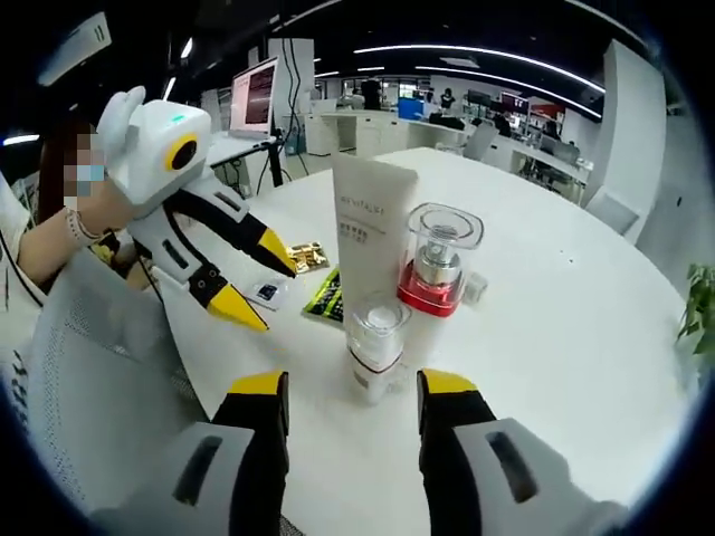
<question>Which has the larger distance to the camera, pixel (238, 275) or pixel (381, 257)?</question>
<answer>Pixel (238, 275).</answer>
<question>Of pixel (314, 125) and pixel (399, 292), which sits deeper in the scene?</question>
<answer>Pixel (314, 125).</answer>
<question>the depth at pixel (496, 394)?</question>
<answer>18.5 centimetres.</answer>
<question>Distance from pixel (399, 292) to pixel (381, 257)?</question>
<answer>2.3 centimetres.</answer>
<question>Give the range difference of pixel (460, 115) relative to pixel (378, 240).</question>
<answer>372.3 centimetres.</answer>
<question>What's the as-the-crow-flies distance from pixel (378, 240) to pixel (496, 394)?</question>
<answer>20.3 centimetres.</answer>
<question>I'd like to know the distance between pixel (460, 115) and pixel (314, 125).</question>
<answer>315.1 centimetres.</answer>
